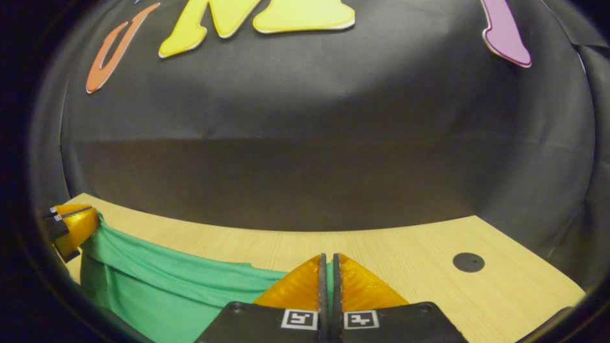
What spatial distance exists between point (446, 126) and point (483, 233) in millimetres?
257

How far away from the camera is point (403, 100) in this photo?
0.750ft

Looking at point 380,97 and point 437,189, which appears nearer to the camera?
point 380,97

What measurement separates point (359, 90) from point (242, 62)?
0.541 feet

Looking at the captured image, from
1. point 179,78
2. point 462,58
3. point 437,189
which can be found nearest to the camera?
point 462,58

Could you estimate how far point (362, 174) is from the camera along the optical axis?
28.4cm

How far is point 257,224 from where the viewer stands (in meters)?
0.346

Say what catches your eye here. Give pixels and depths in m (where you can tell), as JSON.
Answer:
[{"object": "counter", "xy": [409, 262], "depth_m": 0.249}, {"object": "shirt", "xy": [164, 297]}]

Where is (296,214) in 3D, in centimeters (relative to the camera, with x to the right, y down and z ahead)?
(-1.5, 7.9, 32.7)

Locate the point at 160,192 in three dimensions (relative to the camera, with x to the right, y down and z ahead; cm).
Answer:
(-28.5, 4.9, 32.8)

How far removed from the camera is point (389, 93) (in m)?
0.227

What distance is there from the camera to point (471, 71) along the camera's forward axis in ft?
0.632

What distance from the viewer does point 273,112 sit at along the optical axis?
0.250m

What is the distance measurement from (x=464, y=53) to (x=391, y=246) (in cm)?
36.7

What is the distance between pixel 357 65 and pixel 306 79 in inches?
2.64

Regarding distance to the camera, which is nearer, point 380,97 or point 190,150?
point 380,97

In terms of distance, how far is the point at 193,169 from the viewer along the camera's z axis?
29.7 centimetres

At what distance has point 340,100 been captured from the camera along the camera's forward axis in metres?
0.237
